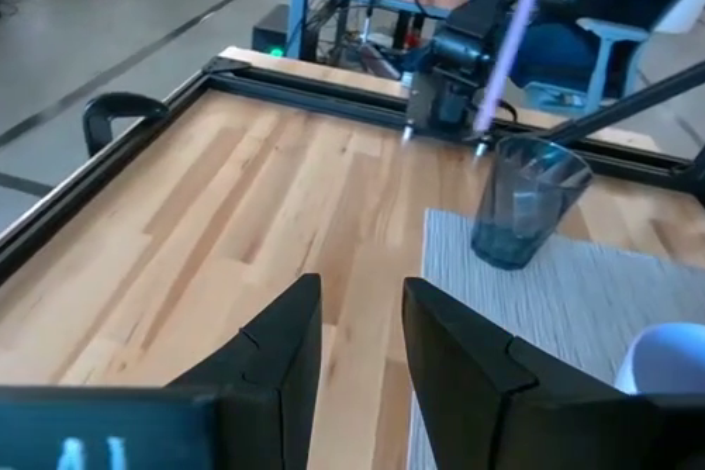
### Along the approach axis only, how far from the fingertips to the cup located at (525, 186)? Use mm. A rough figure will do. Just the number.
297

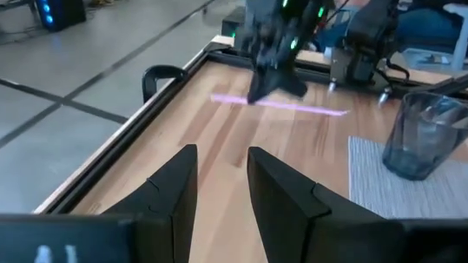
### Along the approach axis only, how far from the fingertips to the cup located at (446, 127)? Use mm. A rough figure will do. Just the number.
234

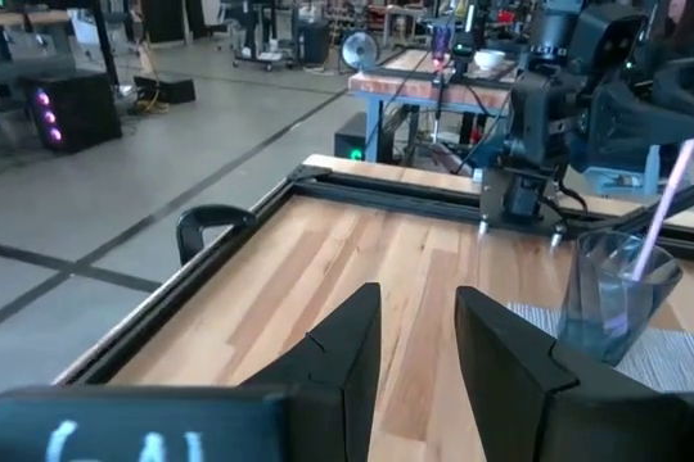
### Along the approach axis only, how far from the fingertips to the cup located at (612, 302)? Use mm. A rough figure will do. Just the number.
230

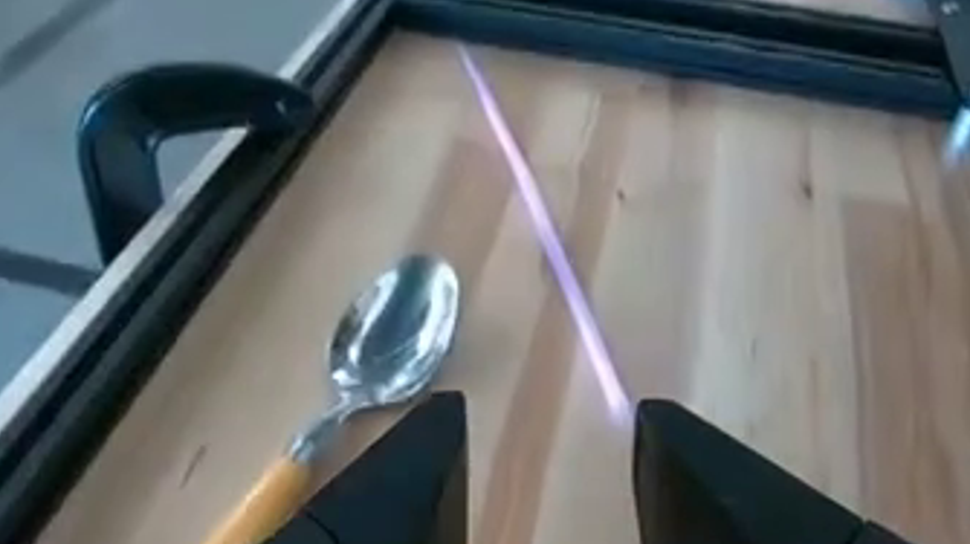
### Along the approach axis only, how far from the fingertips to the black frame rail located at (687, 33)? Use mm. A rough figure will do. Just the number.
437

